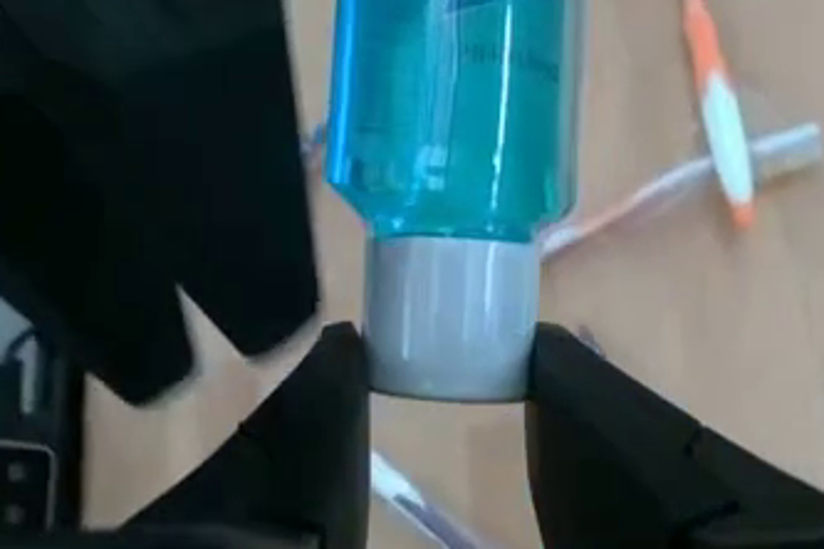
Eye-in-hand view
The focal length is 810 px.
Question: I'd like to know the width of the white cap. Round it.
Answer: 2 cm

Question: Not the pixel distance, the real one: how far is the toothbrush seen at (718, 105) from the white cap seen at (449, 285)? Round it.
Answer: 27 cm

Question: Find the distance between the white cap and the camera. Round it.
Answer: 10 cm

